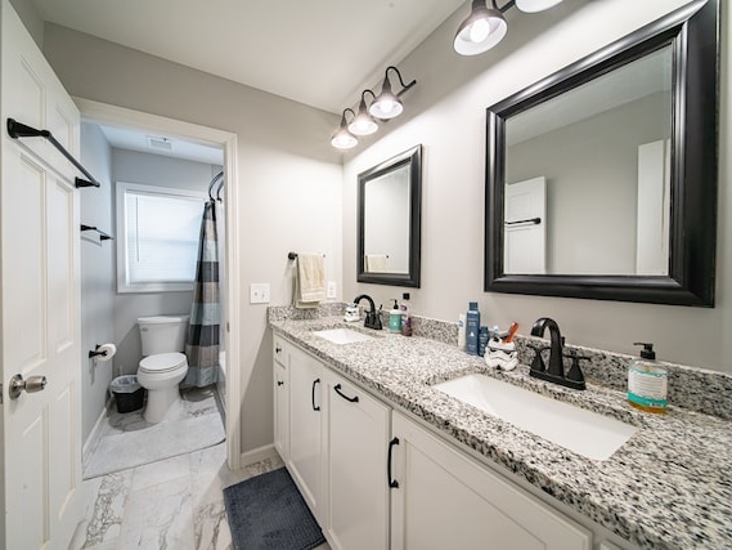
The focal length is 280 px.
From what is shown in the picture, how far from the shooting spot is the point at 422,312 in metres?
1.53

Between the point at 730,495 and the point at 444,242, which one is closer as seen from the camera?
the point at 730,495

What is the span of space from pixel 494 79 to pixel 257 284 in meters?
1.67

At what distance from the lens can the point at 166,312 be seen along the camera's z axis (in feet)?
9.47

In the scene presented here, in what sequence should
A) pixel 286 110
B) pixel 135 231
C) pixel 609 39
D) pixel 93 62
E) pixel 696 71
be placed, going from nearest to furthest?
1. pixel 696 71
2. pixel 609 39
3. pixel 93 62
4. pixel 286 110
5. pixel 135 231

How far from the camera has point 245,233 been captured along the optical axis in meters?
1.77

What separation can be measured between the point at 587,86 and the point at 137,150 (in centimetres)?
361

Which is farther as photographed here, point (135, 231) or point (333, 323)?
point (135, 231)

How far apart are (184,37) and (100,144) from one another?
60.7 inches

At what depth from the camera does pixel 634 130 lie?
2.88ft

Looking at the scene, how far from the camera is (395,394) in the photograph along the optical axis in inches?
31.6

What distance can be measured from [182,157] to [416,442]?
11.6 feet

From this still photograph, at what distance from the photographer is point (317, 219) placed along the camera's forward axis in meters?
2.06

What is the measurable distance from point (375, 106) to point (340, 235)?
93cm

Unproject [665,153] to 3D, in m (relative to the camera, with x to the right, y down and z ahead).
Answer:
(0.82, -0.33, 0.81)

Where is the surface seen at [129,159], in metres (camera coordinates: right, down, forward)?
(-2.44, -1.18, 2.71)

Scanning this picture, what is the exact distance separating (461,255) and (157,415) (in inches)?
103

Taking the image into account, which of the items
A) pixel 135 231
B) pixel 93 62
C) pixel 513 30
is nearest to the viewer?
pixel 513 30

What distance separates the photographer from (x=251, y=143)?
70.7 inches

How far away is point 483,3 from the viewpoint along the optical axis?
99 cm

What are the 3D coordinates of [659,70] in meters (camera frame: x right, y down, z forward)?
(0.82, -0.58, 0.82)

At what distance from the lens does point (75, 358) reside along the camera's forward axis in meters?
1.22

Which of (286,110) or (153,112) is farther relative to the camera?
(286,110)
